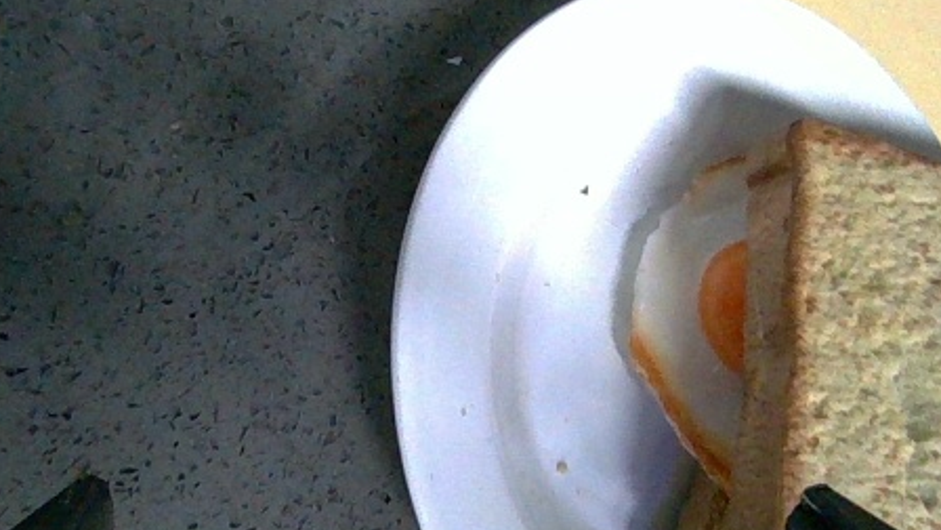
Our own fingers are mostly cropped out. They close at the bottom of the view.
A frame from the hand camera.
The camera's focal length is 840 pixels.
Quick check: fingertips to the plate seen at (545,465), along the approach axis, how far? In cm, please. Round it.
around 9 cm
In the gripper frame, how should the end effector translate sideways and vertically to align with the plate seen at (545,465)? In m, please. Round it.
0.04 m to the right / 0.07 m down
